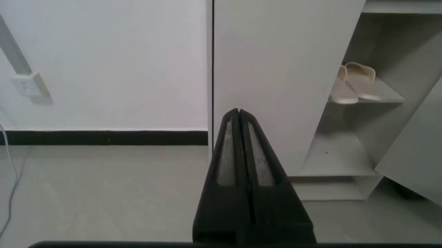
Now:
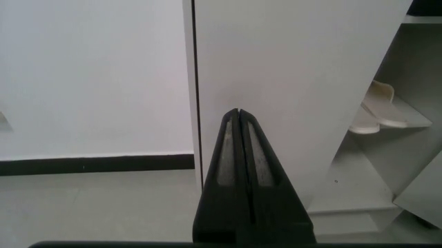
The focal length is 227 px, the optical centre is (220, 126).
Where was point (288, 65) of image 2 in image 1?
[282, 39]
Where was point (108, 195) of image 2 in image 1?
[130, 163]
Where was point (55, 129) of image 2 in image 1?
[88, 104]
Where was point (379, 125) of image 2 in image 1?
[358, 98]
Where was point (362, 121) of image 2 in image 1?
[345, 94]
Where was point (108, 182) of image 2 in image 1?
[129, 153]
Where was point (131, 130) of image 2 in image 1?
[152, 107]
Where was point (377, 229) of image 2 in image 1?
[361, 196]
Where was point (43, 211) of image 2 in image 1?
[76, 173]
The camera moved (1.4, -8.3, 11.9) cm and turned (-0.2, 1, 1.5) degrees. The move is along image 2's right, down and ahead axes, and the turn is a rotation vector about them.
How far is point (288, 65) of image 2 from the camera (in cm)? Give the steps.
Same point in image 1: (282, 39)
Lens distortion: small
Corrected for the turn = (282, 39) rotated by (0.2, -1, -1.5) degrees = (276, 37)
Disparity in y = 37 - 65 = -28 px
Pixels from centre = 37 - 126 = -89 px
Depth = (focal length × move down - pixels from centre × move ahead) / disparity = (227 × (-8.3) - (-89) × 11.9) / (-28) = (-1884.1 - (-1059.1)) / (-28) = -825 / (-28) = 29.5 cm
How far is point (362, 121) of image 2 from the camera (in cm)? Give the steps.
Same point in image 1: (345, 94)
Lens distortion: small
Corrected for the turn = (345, 94) rotated by (0.2, -1, -1.5) degrees = (339, 90)
Disparity in y = 90 - 121 = -31 px
Pixels from centre = 90 - 126 = -36 px
Depth = (focal length × move down - pixels from centre × move ahead) / disparity = (227 × (-8.3) - (-36) × 11.9) / (-31) = (-1884.1 - (-428.4)) / (-31) = -1455.7 / (-31) = 47.0 cm
